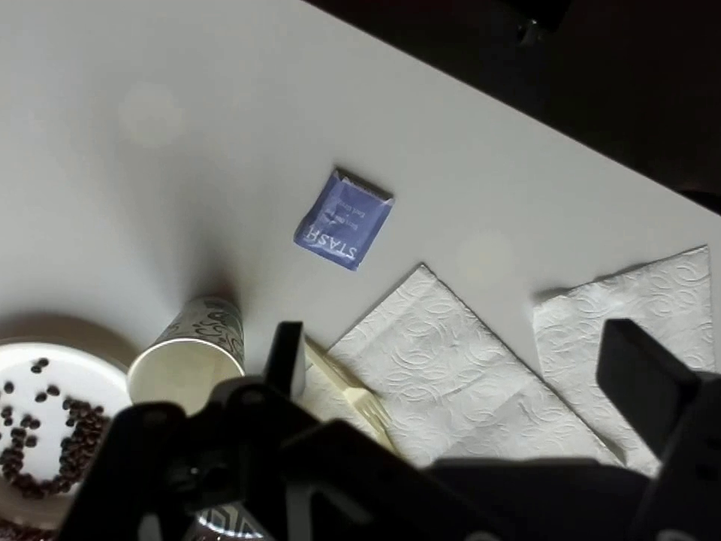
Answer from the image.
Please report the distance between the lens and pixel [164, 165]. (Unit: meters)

About 0.47 meters from the camera.

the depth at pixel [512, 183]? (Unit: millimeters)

The depth is 504 millimeters.

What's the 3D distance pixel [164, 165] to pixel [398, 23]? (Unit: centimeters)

That's roughly 90 centimeters.

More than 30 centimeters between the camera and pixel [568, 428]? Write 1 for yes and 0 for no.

1

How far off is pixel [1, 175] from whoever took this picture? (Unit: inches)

Approximately 18 inches.

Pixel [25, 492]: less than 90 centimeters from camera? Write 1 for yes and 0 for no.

1

